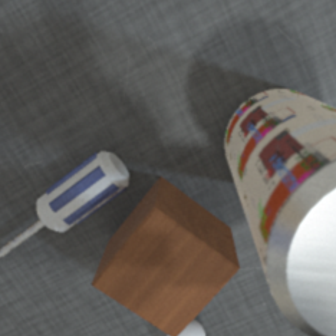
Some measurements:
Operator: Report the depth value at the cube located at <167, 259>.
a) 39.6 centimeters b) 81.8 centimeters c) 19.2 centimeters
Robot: c
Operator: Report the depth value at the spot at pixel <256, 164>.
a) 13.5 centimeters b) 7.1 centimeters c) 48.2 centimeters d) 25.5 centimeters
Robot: a
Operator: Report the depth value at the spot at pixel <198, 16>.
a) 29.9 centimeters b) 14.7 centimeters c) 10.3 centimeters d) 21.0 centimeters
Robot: d
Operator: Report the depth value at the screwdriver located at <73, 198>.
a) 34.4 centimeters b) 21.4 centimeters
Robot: b
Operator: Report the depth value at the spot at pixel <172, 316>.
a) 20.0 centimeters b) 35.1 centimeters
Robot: a
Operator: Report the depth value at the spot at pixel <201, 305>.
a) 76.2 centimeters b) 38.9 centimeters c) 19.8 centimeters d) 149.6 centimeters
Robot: c
